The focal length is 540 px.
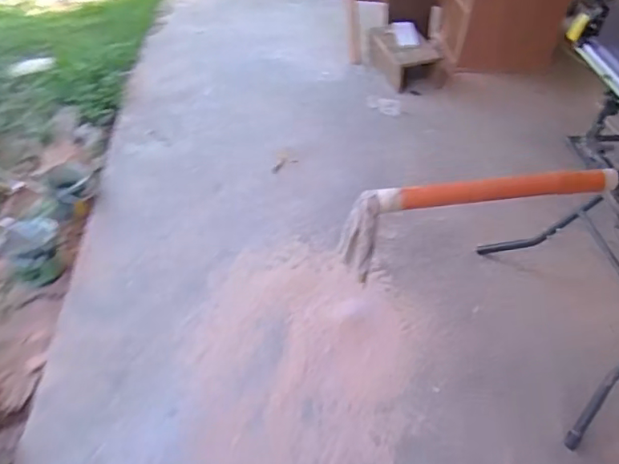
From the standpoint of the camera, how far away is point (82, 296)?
187.1 cm

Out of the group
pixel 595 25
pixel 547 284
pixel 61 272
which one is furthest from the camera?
pixel 61 272

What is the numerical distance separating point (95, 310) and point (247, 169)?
3.126ft

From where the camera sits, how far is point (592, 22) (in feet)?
4.695

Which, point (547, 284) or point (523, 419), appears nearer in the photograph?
point (523, 419)

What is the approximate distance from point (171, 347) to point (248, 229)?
1.896 ft

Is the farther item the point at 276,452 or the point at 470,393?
the point at 470,393

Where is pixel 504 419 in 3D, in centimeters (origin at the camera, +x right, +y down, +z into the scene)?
(59.1, 57.0, 156.7)

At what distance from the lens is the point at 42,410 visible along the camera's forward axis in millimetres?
1574

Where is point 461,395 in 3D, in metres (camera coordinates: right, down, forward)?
(0.472, 0.509, 1.619)

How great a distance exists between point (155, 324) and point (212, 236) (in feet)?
1.454

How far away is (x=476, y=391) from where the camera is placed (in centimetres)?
163.4

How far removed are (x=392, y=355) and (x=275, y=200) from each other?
33.39 inches

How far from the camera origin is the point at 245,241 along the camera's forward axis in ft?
6.802

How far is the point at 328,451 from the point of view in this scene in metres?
1.492

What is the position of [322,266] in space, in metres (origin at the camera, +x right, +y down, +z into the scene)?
(0.051, 0.128, 1.978)

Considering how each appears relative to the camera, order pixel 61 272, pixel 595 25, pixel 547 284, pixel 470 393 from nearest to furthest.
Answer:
pixel 595 25, pixel 470 393, pixel 547 284, pixel 61 272

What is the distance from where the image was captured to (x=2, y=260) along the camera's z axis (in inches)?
80.35

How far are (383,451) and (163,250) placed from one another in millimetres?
1109

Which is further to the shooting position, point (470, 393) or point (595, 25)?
point (470, 393)

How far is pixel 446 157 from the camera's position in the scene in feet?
8.338

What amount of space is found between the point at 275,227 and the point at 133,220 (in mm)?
614

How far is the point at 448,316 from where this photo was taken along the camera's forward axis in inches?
72.94
